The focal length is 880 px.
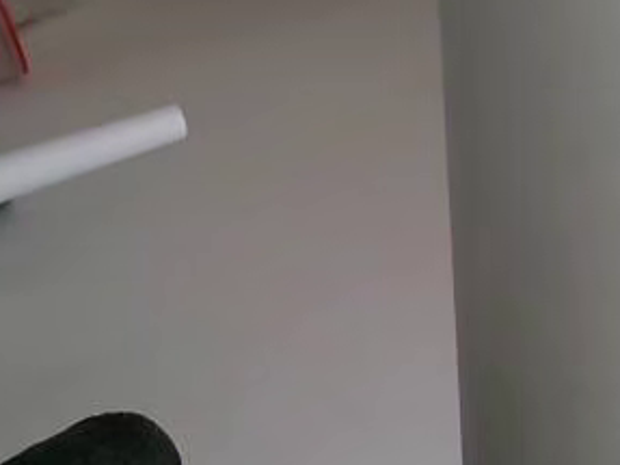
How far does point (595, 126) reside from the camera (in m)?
0.069

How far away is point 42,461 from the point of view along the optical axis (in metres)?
0.078

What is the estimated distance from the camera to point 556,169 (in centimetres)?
7.0

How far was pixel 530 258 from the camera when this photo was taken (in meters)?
0.070

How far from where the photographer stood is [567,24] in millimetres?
71

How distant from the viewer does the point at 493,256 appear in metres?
0.073

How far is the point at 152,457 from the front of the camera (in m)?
0.088

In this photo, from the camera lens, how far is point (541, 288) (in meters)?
0.069
